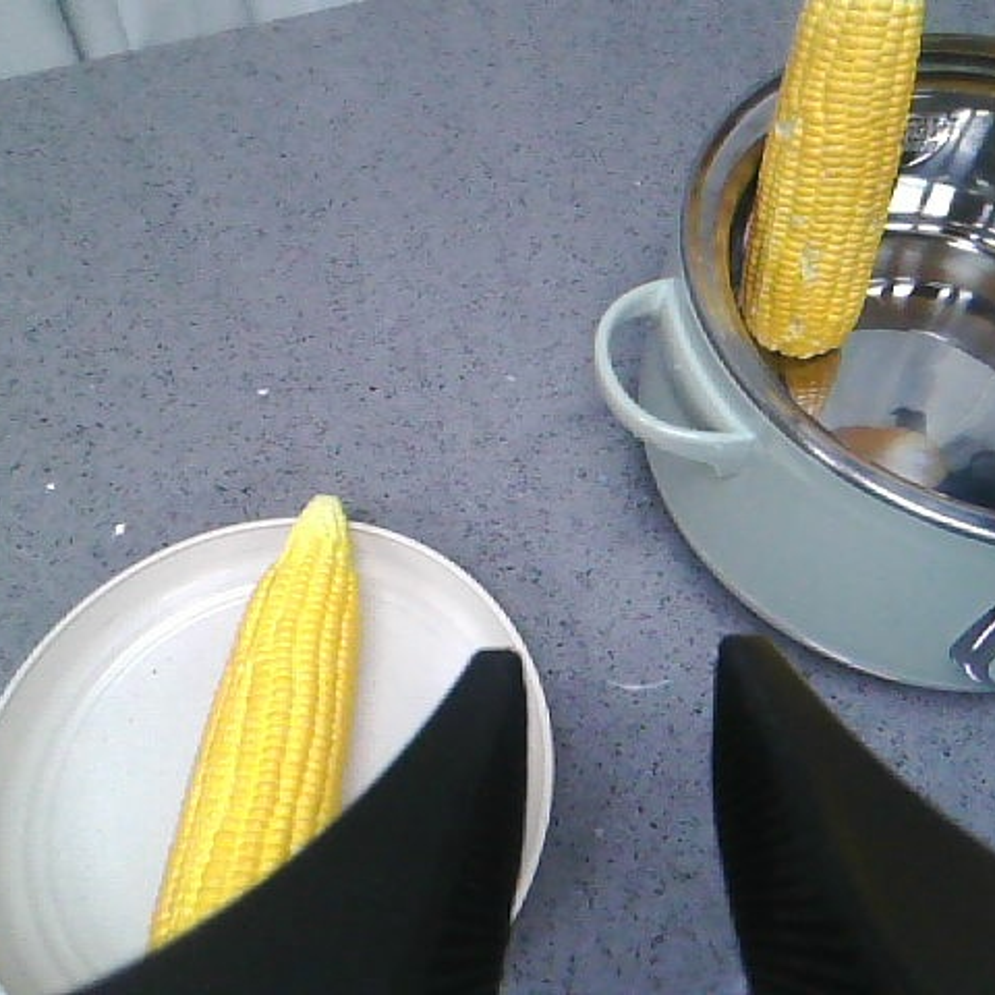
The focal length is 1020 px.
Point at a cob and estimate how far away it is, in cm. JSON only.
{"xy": [264, 782], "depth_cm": 32.2}
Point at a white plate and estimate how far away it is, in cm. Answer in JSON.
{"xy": [90, 741], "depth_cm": 37.0}
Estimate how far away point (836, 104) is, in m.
0.346
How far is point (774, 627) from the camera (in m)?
0.397
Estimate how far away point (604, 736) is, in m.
0.394
